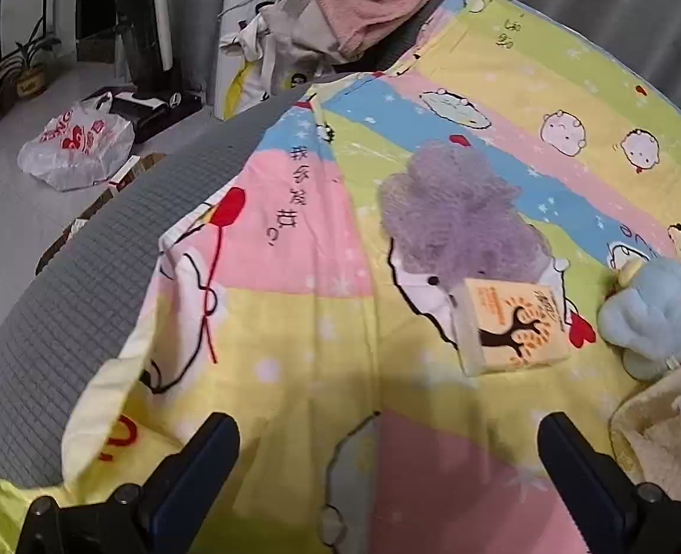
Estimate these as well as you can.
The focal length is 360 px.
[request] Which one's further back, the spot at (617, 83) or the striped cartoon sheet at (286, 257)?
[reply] the spot at (617, 83)
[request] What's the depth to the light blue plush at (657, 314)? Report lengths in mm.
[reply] 184 millimeters
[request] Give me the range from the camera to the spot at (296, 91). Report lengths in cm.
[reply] 36.8 centimeters
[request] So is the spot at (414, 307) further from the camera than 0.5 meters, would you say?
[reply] no
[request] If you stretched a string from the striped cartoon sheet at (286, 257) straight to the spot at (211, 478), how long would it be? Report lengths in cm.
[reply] 14.1 centimeters
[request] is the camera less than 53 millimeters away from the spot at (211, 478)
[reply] no
